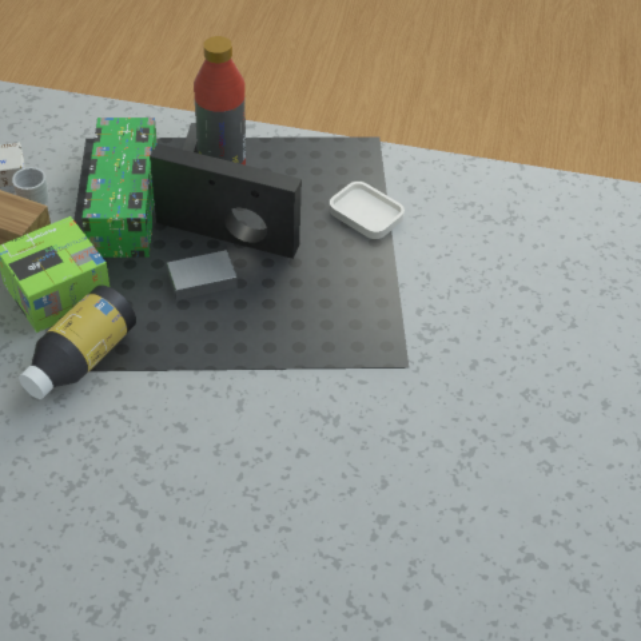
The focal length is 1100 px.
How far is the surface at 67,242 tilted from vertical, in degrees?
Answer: 90
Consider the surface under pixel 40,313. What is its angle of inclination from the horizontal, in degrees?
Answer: 89
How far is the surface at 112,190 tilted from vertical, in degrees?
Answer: 90
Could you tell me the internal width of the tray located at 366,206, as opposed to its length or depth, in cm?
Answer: 5
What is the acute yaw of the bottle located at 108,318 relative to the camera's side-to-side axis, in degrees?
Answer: 57
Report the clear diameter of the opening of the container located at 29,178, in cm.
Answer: 3
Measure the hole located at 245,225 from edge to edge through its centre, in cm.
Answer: 5
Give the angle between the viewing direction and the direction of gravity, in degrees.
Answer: 41
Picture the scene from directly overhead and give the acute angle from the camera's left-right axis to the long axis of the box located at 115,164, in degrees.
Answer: 88
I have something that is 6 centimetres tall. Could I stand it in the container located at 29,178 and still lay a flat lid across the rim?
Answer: nope
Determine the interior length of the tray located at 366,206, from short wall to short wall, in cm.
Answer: 7
